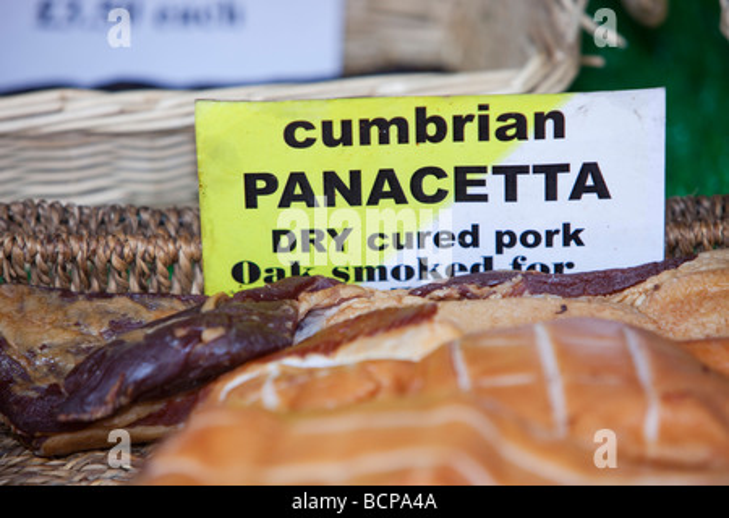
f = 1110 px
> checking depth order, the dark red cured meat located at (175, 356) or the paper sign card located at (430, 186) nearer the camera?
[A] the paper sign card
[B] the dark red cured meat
B
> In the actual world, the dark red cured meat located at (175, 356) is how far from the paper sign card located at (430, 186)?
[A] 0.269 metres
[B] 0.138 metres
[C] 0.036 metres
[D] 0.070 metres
B
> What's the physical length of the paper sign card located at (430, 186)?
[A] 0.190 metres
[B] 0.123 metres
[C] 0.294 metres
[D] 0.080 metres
A
